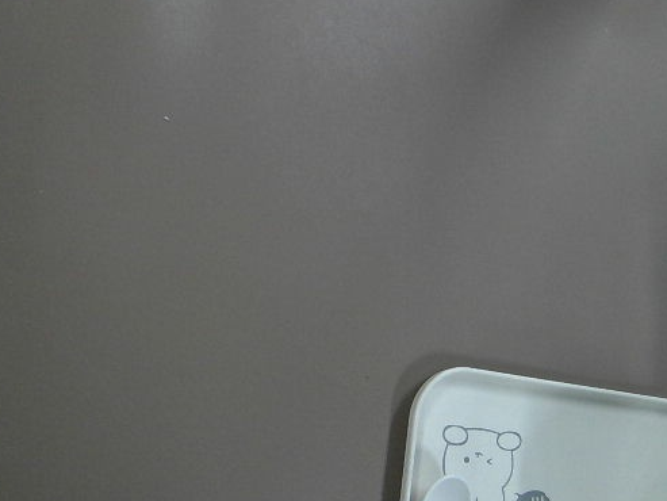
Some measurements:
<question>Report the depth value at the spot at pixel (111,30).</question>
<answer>Roughly 33.1 cm.</answer>
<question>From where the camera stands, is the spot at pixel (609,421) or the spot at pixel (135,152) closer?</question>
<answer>The spot at pixel (135,152) sits closer.</answer>
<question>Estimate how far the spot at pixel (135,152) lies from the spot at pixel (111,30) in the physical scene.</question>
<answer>Close to 6.6 cm.</answer>
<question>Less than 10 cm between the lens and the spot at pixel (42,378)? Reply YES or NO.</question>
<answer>NO.</answer>
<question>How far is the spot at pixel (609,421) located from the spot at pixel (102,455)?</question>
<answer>Roughly 33.5 cm in a straight line.</answer>
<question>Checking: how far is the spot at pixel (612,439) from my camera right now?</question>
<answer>43.9 cm.</answer>
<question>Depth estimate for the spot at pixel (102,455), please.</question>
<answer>I'd say 30.2 cm.</answer>
